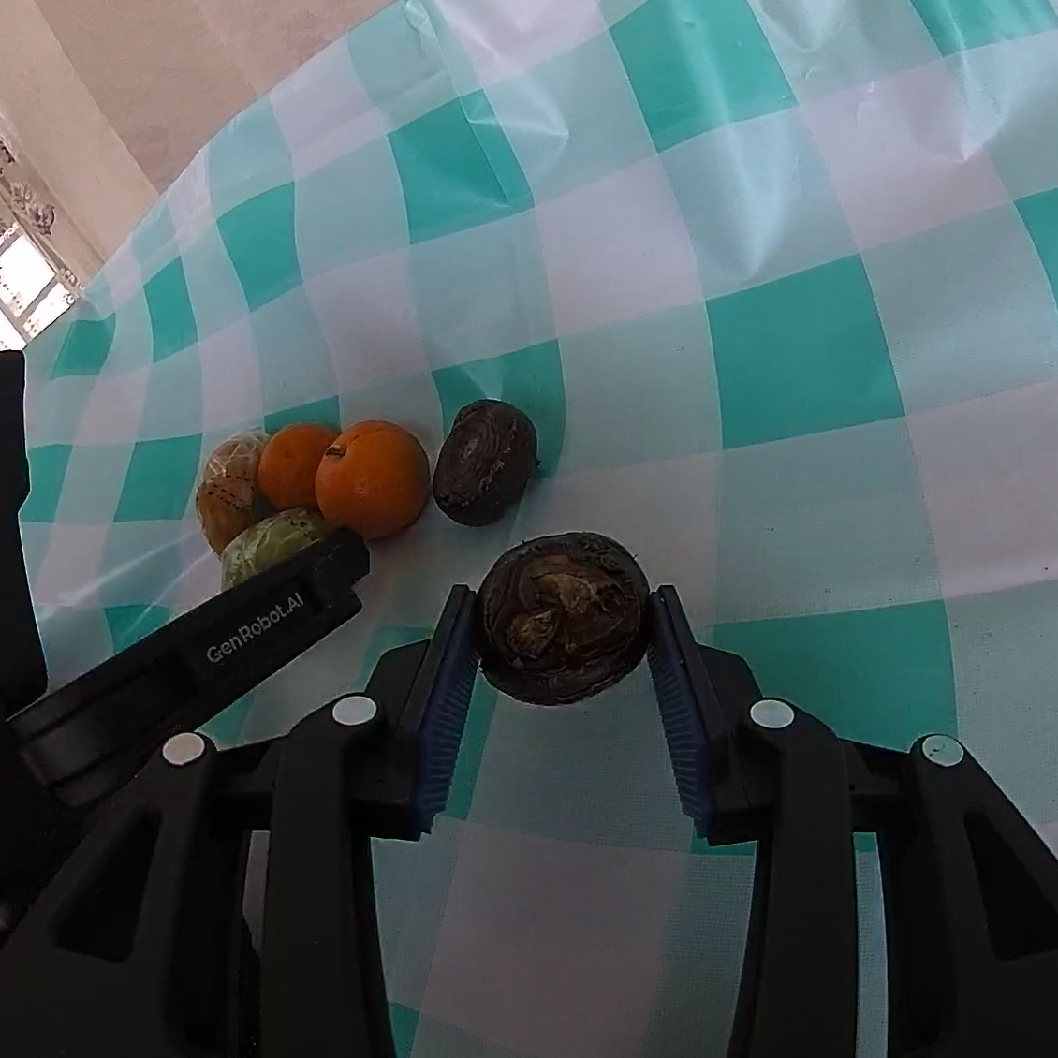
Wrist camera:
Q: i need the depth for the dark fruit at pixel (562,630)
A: Approximately 11 centimeters
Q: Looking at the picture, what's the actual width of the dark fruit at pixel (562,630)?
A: Approximately 3 centimeters
